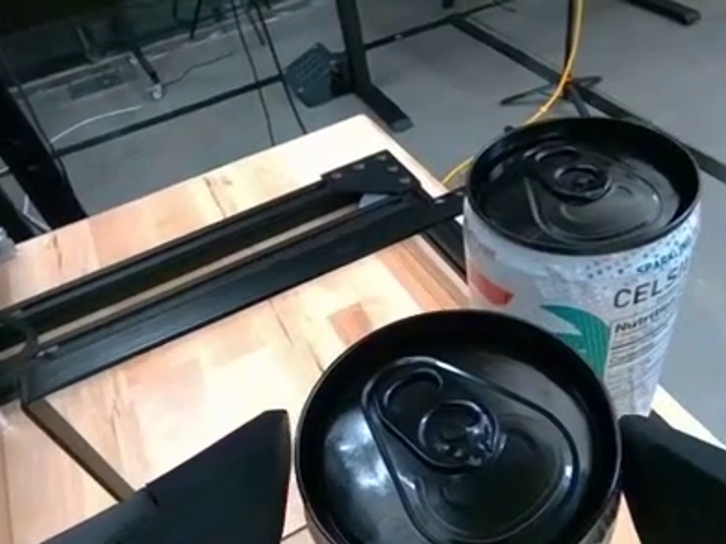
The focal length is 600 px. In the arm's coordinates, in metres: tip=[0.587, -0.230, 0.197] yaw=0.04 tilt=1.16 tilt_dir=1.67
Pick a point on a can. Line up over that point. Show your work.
Can: at (454, 461)
Where the gripper would land: (471, 434)
Offset right in the picture ≈ -0.002 m
Offset up in the picture ≈ -0.011 m
Picture right, in the arm's axes = (cos(yaw), sin(yaw)) = (cos(0.04), sin(0.04)) = (0.999, 0.040)
Picture up, in the arm's axes = (-sin(yaw), cos(yaw)) = (-0.040, 0.999)
Move = offset right × picture right + offset up × picture up = -0.002 × (0.999, 0.040) + (-0.011) × (-0.040, 0.999) = (-0.002, -0.011) m
New position = tip + move = (0.587, -0.230) + (-0.002, -0.011) = (0.585, -0.241) m
Distance to move = √((-0.002)² + (-0.011)²) = 0.011 m
Lined up before moving (within 0.02 m)? 0.011 < 0.02, so yes
